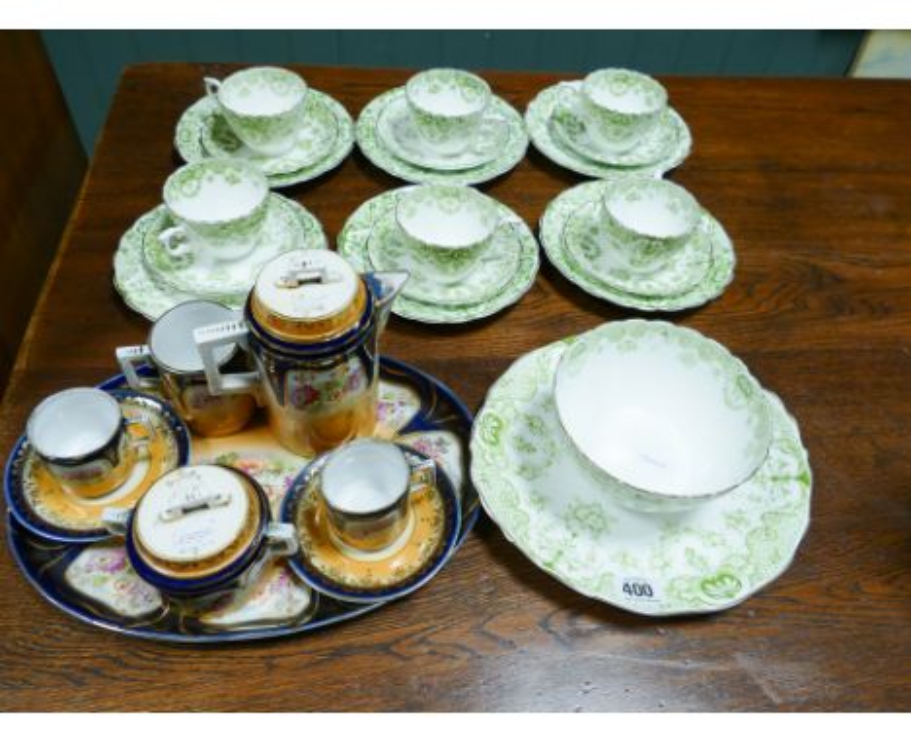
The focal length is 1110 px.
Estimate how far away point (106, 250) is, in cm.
81.6
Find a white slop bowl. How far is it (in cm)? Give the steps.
Location: (660, 413)
Edge pixels: (559, 363), (760, 464)
Apparent size = √((760 − 559)² + (464 − 363)²) = 225 px
True size ≈ 14.7 cm
Depth = focal length × true size / apparent size = 1110 × 14.7 / 225 = 72.5 cm
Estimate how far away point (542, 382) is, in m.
0.743
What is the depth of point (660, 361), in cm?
73.4
